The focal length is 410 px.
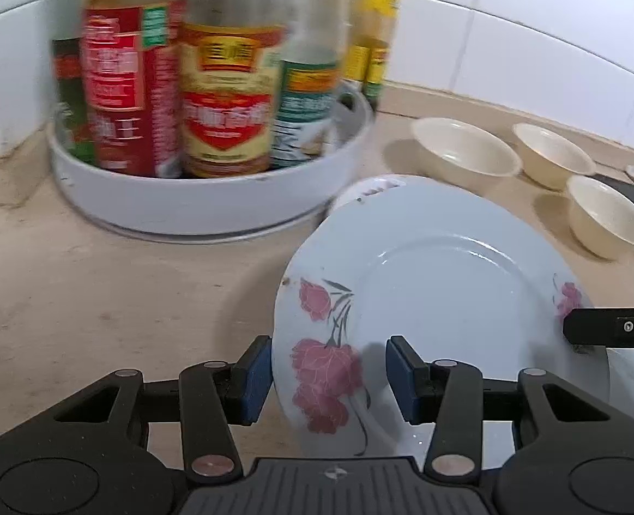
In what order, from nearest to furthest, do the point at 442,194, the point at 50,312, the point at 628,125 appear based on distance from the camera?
the point at 442,194 → the point at 50,312 → the point at 628,125

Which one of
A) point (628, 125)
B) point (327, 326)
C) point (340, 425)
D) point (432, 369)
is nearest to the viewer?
point (432, 369)

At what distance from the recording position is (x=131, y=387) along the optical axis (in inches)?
3.42

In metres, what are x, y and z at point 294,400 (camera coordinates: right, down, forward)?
(-0.008, 0.050, 0.137)

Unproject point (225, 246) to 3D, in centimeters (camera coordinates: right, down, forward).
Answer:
(-6.6, -0.8, 28.9)

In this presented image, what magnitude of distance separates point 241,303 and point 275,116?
0.410ft

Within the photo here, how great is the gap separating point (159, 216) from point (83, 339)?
96 millimetres

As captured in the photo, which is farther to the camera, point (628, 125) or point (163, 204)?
point (628, 125)

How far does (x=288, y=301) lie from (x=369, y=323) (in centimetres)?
3.5

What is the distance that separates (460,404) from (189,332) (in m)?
0.19

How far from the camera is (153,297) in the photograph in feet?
0.81

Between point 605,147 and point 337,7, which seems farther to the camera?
point 605,147

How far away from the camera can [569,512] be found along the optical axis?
0.04 m

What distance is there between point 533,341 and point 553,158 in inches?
15.36

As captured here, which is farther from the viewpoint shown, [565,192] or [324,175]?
[565,192]

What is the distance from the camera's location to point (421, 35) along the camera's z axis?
45.3cm

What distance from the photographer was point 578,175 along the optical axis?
38.3 cm

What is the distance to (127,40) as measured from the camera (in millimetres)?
182

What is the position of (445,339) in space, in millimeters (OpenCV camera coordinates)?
(57, 37, 171)

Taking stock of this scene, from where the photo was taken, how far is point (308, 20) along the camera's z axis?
0.785ft

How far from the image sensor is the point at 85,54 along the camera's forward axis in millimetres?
189

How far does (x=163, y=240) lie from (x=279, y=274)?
0.291ft

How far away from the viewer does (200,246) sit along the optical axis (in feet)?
0.94
